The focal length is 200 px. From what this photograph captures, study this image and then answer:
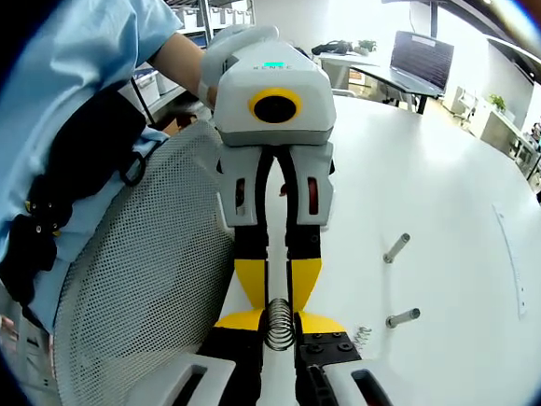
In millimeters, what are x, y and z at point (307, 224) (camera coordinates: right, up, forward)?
(24, -14, 128)

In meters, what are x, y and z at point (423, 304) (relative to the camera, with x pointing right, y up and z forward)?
(0.204, -0.132, 0.179)

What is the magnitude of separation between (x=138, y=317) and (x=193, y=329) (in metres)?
0.079

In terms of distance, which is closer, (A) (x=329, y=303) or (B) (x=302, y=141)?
(B) (x=302, y=141)

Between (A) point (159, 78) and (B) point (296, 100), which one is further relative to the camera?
(A) point (159, 78)

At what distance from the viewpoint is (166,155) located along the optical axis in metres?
0.221

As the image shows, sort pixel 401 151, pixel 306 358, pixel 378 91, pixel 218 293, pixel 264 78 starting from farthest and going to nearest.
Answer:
pixel 378 91, pixel 401 151, pixel 218 293, pixel 264 78, pixel 306 358

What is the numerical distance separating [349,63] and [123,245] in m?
2.286

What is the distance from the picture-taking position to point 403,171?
341 mm

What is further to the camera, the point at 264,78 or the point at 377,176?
the point at 377,176

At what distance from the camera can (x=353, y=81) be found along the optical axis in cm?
303.1

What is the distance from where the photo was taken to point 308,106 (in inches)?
3.71

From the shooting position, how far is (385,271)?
221 millimetres

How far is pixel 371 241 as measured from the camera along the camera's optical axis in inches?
9.94

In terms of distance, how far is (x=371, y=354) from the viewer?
15.6 cm

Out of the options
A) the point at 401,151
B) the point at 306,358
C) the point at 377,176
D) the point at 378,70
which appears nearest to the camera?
the point at 306,358

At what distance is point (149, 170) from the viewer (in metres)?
0.204

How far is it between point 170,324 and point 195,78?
0.297m

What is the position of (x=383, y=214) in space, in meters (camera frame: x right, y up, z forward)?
(0.182, -0.016, 0.280)

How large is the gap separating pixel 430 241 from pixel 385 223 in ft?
0.289

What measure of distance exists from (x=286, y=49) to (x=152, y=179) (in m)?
0.200

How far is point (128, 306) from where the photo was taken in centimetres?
15.4

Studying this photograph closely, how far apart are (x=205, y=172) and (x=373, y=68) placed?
0.870 m
